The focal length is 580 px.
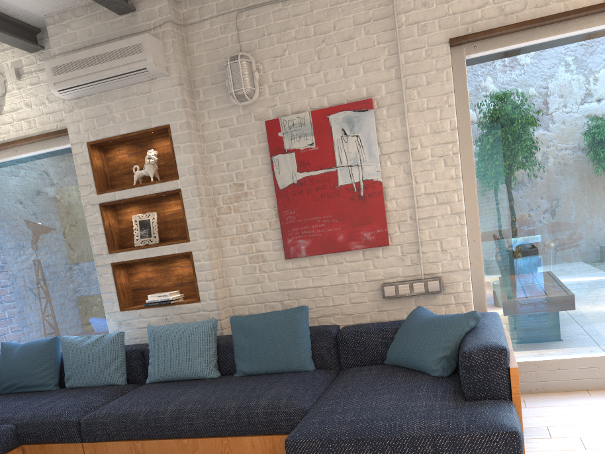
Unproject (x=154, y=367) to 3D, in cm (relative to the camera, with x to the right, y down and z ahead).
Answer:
(-100, 94, 379)

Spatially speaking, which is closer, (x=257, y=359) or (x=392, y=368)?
(x=392, y=368)

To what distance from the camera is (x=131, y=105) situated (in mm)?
4281

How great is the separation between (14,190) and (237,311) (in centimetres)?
219

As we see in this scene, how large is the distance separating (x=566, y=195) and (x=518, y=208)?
0.29m

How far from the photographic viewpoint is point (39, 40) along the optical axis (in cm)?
467

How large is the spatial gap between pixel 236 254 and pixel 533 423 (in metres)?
2.32

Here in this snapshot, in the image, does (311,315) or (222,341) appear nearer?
(222,341)

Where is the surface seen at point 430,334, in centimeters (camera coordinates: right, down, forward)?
(71, 59, 314)

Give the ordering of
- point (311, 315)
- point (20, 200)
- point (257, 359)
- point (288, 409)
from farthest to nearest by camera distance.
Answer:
point (20, 200) > point (311, 315) > point (257, 359) > point (288, 409)

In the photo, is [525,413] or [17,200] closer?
[525,413]

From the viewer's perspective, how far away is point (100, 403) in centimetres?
356

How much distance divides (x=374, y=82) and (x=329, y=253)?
1.14 meters

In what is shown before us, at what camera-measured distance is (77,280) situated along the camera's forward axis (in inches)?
188

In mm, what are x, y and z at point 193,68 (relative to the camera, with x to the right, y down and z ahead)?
(-763, -1087, 4332)

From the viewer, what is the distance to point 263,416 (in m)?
2.93

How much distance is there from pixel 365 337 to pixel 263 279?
99 centimetres

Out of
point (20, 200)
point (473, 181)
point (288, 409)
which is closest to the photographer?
point (288, 409)

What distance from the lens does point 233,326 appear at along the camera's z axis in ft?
12.2

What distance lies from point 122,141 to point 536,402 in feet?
11.3

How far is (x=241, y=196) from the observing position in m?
4.26

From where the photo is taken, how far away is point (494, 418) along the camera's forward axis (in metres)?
2.29

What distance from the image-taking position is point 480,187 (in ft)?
12.8
